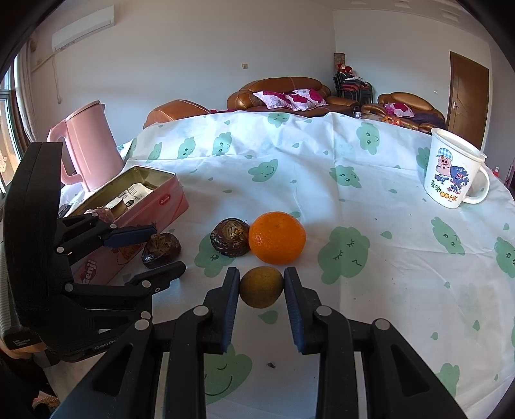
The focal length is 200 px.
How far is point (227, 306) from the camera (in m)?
0.083
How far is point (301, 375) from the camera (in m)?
0.095
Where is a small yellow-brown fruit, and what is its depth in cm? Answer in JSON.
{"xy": [261, 284], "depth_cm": 10.7}
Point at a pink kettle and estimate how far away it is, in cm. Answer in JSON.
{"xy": [97, 160], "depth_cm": 34.4}
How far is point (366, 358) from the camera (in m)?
0.055
